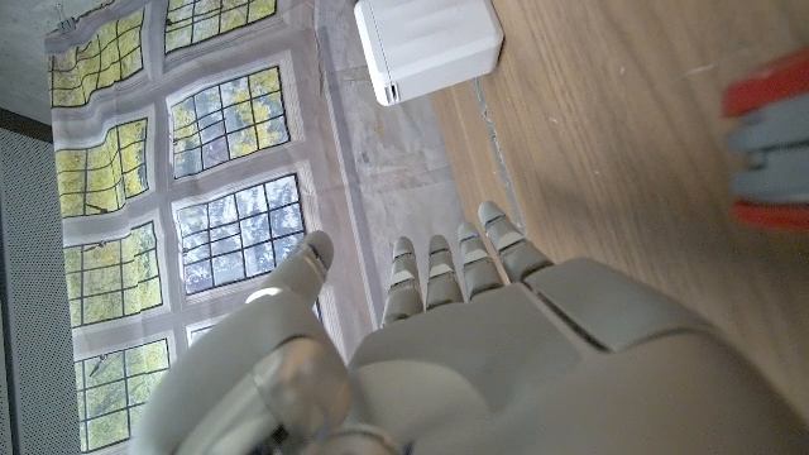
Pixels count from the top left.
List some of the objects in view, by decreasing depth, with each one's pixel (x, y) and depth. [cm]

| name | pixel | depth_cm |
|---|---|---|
| window print curtain | [187, 161] | 59.5 |
| white plastic box | [413, 48] | 20.1 |

